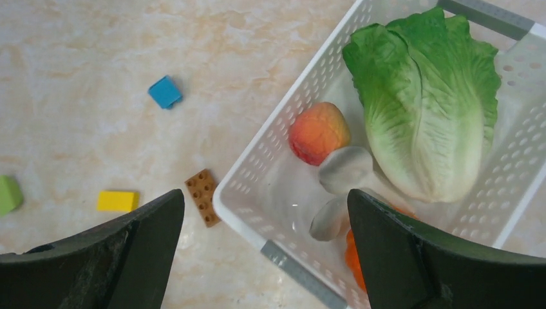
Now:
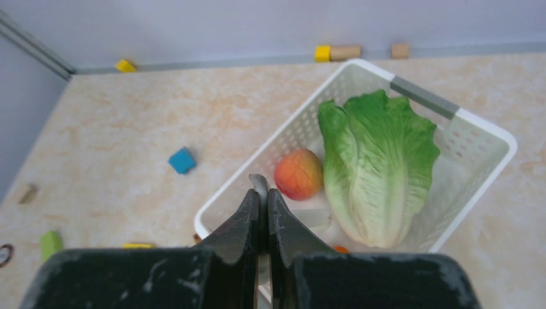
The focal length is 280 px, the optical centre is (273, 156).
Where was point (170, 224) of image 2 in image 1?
[155, 168]
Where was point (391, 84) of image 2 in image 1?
[441, 0]
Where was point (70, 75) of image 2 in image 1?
out of view
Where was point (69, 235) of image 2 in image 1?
[27, 179]
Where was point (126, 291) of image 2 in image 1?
on the gripper
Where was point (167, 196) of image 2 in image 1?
[149, 135]
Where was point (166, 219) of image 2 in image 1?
[149, 162]
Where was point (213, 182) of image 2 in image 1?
[205, 119]
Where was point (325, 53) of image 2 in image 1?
out of view
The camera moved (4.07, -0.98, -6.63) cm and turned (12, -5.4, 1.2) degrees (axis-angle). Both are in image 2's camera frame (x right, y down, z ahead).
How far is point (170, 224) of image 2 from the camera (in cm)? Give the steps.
Same point in image 1: (155, 168)
Lens distortion: small
With the camera's turn undone = (155, 168) rotated by (-12, 5.4, -1.2) degrees = (183, 229)
Shift in x = 183 - 170 = 13 px
Pixels from centre = 183 - 273 = -90 px
Depth = (focal length * move right - pixels from centre * move ahead) / shift = (280 * 4.07 - (-90) * (-6.63)) / 13 = (1139.6 - 596.7) / 13 = 542.9 / 13 = 41.8 cm
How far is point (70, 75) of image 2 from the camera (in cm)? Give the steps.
Same point in image 1: out of view, so can't triangulate
Depth: about 69.4 cm
